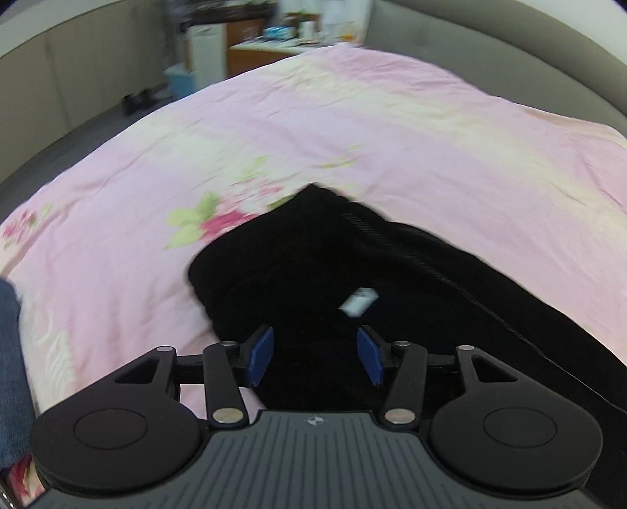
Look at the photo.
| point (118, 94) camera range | 1978 millimetres. |
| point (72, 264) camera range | 283 millimetres. |
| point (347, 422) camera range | 58 millimetres. |
